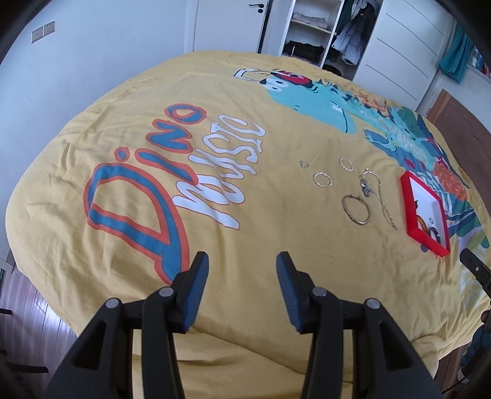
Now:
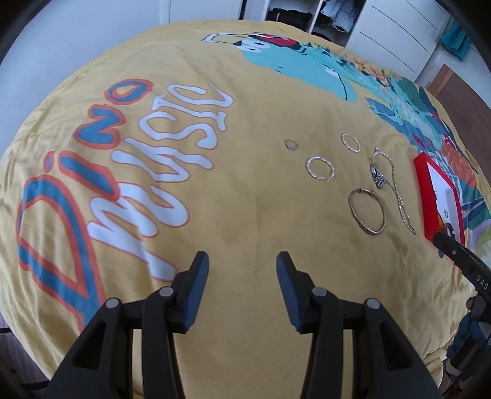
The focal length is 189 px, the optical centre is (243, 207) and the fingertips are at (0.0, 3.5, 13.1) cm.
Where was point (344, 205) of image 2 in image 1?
[338, 204]
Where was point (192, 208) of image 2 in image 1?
[246, 194]
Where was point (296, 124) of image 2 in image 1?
[307, 150]
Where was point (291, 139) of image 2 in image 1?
[304, 160]
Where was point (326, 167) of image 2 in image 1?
[327, 179]
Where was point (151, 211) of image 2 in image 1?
[223, 192]
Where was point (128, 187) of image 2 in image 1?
[206, 177]
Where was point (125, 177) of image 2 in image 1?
[204, 171]
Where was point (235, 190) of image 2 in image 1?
[270, 188]
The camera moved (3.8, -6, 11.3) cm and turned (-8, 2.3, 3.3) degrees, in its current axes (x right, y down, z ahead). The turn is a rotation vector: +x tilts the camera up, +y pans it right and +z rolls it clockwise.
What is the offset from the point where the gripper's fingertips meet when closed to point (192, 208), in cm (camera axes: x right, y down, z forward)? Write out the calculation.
Same point in image 1: (246, 194)
Lens distortion: small
Without the rotation = (246, 194) rotated by (8, -2.3, -3.3) degrees = (237, 167)
Disparity in x = 237 - 192 = 45 px
Pixels from centre = 237 - 243 = -6 px
Depth = (focal length * move right - pixels from centre * move ahead) / disparity = (189 * 3.8 - (-6) * 11.3) / 45 = (718.2 - (-67.8)) / 45 = 786 / 45 = 17.5 cm
Right of the camera = (x - centre x) * depth / focal length = (192 - 243) * 17.5 / 189 = -4.7 cm
Down from the camera = (y - centre y) * depth / focal length = (208 - 207) * 17.5 / 189 = 0.1 cm
From the fingertips = (right, down, depth) - fingertips = (-4.7, 0.1, 17.5) - (0.0, 3.5, 13.1) = (-4.7, -3.4, 4.4) cm
Between the fingers? no
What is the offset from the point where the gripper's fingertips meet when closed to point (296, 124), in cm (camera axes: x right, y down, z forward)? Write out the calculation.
Same point in image 1: (307, 150)
Lens distortion: too large to triangulate
Depth ~ 25.7 cm
Right of the camera ~ 8.0 cm
Down from the camera ~ -12.4 cm
From the fingertips = (right, down, depth) - fingertips = (8.0, -12.4, 25.7) - (0.0, 3.5, 13.1) = (8.0, -15.9, 12.6) cm
Between the fingers? no
